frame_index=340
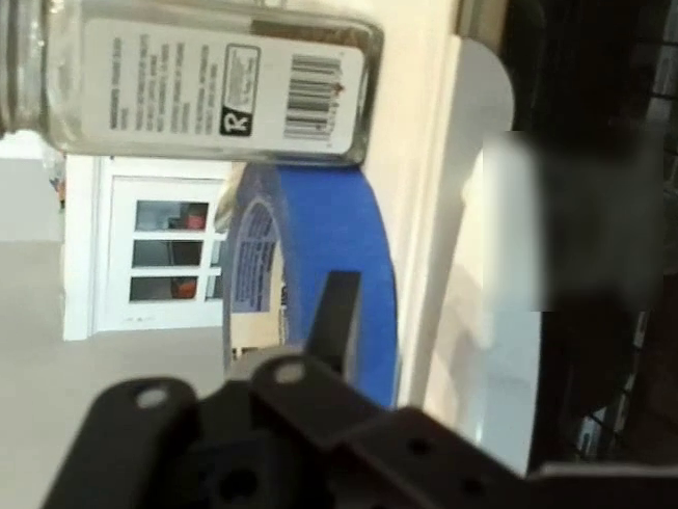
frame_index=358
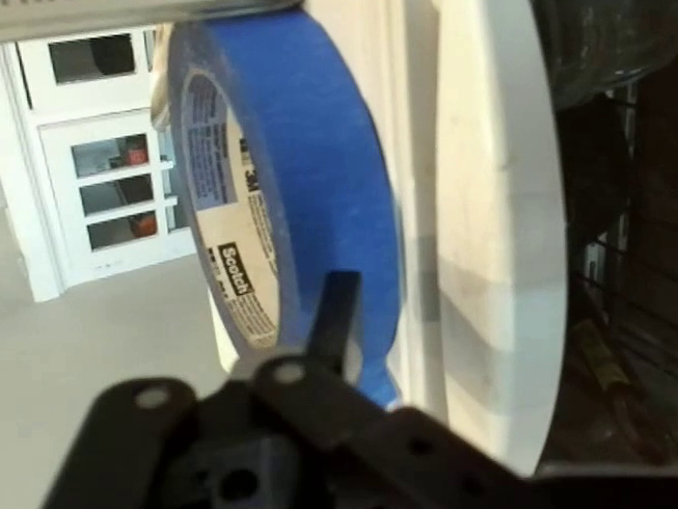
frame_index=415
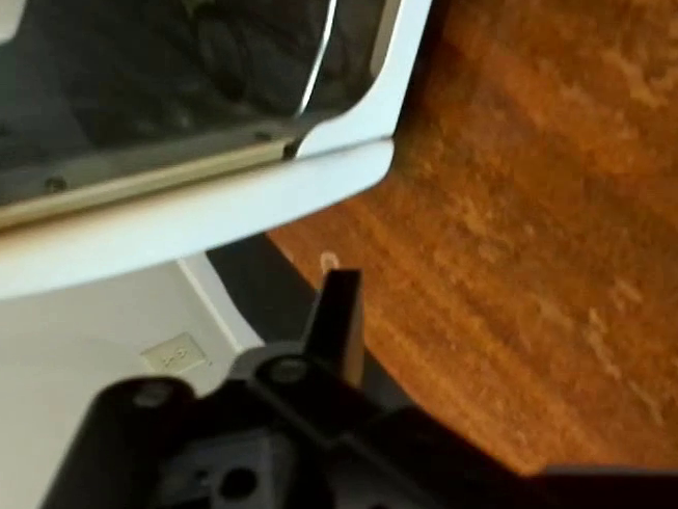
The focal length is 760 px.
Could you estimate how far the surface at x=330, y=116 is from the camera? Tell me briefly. Its depth is about 28.3 cm.
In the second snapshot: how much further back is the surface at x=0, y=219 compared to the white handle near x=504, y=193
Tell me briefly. About 217.9 cm.
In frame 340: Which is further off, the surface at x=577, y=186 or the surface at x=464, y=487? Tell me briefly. The surface at x=577, y=186 is further.
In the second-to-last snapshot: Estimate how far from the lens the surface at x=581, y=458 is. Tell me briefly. Estimated at 29.4 cm.
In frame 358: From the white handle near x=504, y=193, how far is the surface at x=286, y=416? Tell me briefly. I get 6.2 cm.
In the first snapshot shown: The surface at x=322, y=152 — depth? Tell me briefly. I'd estimate 21.4 cm.
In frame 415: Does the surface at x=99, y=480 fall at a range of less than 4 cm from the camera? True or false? False.
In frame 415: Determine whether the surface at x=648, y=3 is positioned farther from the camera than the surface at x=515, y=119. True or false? False.
